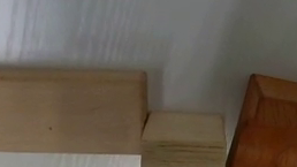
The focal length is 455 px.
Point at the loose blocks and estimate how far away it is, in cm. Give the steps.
Position in the image: (183, 161)
Edge pixels: (142, 160), (225, 165)
Apparent span = sqrt((225 - 142)^2 + (165 - 160)^2) = 83 px
Real span: about 2.9 cm
Distance = focal length * real span / apparent span = 455 * 2.9 / 83 = 15.9 cm
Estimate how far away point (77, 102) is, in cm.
16.5
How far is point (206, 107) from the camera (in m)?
0.181
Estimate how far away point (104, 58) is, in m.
0.173
